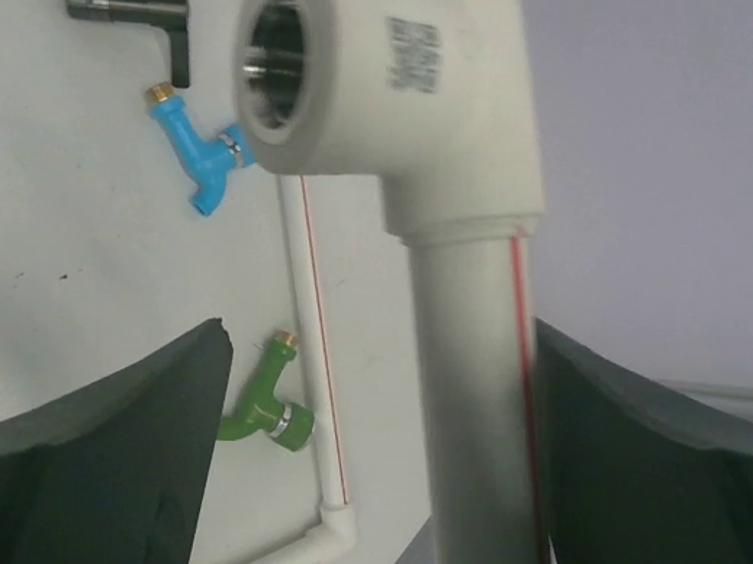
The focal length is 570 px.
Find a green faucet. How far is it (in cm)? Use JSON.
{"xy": [285, 421], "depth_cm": 49.0}
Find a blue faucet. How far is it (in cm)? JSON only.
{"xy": [208, 161], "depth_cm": 47.0}
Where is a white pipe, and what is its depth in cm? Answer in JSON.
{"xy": [327, 541], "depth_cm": 51.7}
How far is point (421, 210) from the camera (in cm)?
10.3
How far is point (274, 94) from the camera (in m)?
0.097
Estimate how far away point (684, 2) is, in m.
0.470
